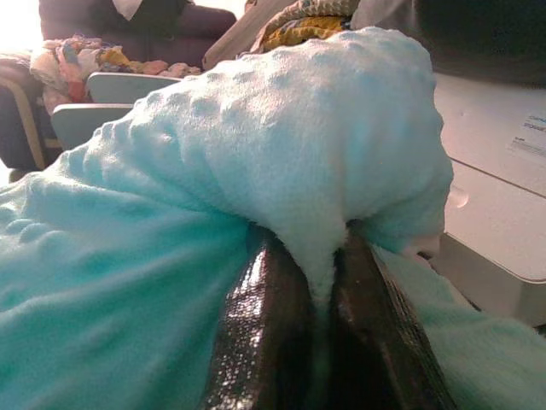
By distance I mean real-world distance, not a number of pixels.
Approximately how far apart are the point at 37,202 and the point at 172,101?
0.192 feet

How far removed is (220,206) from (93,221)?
1.65 inches

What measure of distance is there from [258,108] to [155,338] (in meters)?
0.06

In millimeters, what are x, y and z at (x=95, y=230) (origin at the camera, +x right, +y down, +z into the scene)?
(-51, 9, 100)

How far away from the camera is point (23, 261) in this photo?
3.71 inches

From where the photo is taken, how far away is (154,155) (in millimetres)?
102

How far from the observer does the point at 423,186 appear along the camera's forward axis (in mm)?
103

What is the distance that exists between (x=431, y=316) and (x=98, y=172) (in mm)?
112

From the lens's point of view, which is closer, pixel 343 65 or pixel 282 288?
pixel 282 288

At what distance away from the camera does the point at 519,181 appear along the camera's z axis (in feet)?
1.24

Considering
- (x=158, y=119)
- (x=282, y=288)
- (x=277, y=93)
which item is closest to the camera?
(x=282, y=288)

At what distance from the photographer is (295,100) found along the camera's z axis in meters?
0.08

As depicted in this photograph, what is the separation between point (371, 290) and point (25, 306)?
0.08 m

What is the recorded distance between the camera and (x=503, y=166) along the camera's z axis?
0.40m

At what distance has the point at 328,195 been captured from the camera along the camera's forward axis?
0.07 metres

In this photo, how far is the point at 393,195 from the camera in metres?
0.10

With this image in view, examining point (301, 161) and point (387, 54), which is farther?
point (387, 54)

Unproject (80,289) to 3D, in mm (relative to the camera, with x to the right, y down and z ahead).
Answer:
(-46, 22, 83)

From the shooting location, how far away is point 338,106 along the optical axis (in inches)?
3.26

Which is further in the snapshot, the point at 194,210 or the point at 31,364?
the point at 194,210

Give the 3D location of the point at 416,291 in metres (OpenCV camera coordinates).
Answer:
(0.044, 0.028, 0.105)

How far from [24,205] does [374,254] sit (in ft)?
0.41

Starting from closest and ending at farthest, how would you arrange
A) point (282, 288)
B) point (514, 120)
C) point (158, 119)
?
1. point (282, 288)
2. point (158, 119)
3. point (514, 120)
